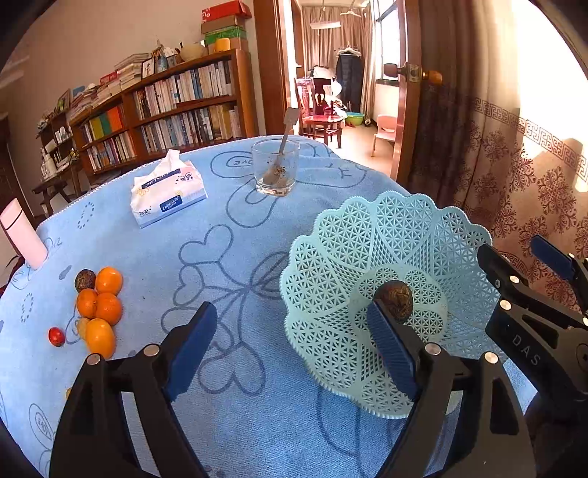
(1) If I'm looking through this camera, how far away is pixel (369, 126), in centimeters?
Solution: approx. 367.5 centimeters
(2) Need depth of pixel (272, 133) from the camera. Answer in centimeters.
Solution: approx. 128.5 centimeters
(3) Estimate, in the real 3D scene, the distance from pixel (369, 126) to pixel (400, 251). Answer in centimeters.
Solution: approx. 429.6 centimeters
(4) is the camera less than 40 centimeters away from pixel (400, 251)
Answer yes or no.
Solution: yes
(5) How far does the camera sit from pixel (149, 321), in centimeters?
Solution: approx. 19.6 centimeters
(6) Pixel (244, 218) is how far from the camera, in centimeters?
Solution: approx. 30.2 centimeters
